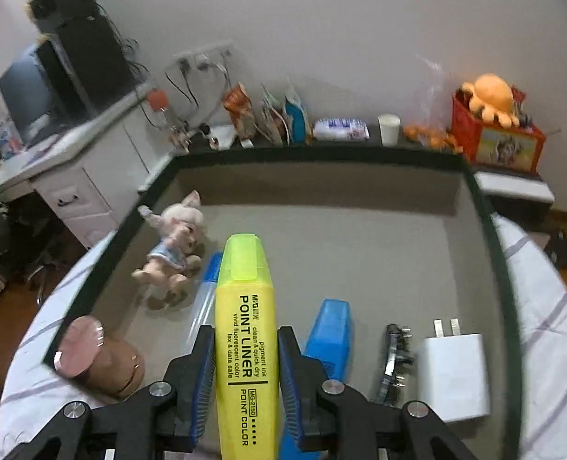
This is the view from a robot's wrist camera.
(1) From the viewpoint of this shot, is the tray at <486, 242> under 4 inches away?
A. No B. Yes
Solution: A
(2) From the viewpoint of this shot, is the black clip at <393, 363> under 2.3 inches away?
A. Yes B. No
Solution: B
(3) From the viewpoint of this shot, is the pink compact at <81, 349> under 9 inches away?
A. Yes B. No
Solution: A
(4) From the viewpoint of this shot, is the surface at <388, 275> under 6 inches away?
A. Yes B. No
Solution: B
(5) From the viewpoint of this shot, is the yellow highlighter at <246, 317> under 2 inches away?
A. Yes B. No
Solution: B
